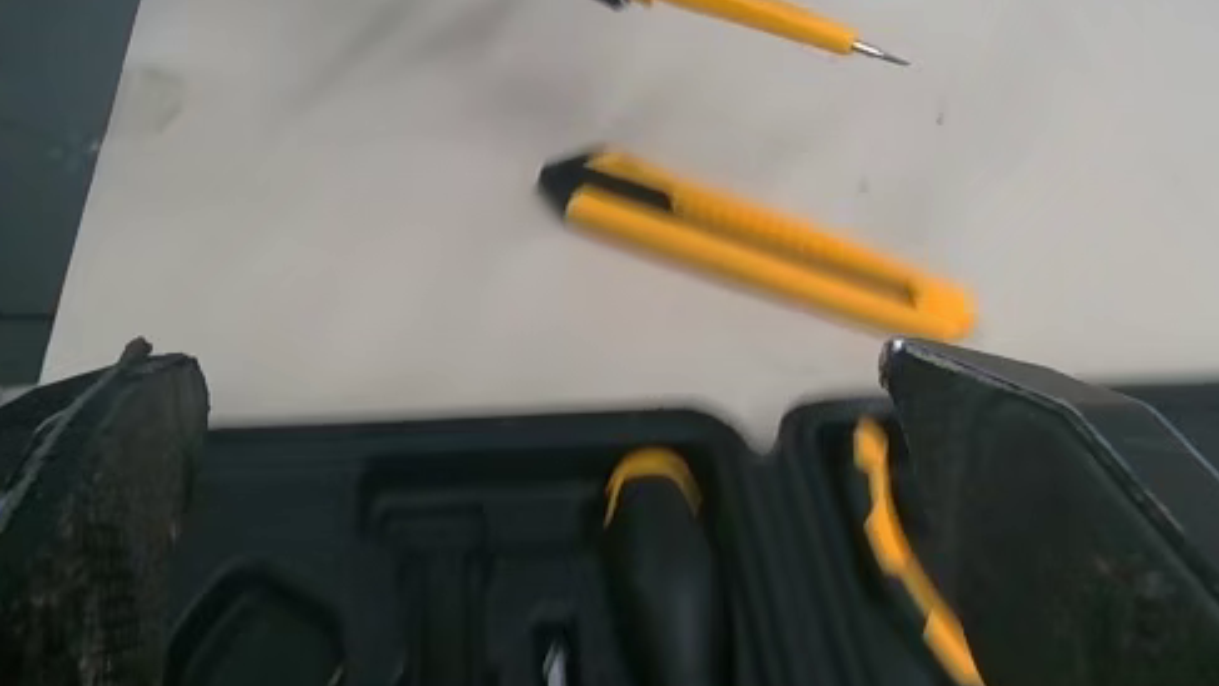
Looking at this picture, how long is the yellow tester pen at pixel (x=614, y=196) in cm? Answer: about 14.4 centimetres
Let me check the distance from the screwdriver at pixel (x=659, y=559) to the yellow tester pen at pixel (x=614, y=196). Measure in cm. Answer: about 13.8 centimetres
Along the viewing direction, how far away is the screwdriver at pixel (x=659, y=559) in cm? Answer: about 22.7 centimetres
